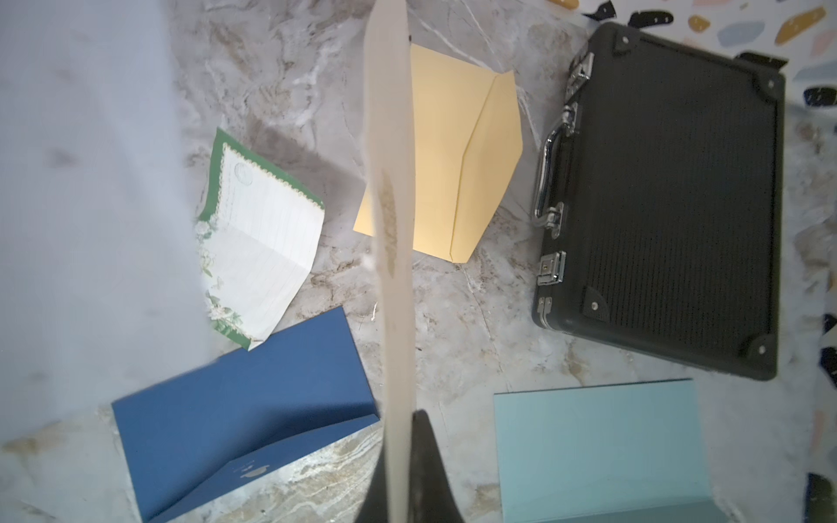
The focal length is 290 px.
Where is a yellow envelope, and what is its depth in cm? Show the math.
Location: (466, 115)
Edge pixels: (465, 62), (468, 258)
Size in the image = sqrt((468 - 465)**2 + (258 - 62)**2) = 196 px
Real size ~ 21.8 cm
Distance = focal length * real size / size in the image = 290 * 21.8 / 196 = 32.3 cm
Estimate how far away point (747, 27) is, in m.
0.34
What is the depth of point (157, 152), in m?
0.30
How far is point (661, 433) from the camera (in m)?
0.30
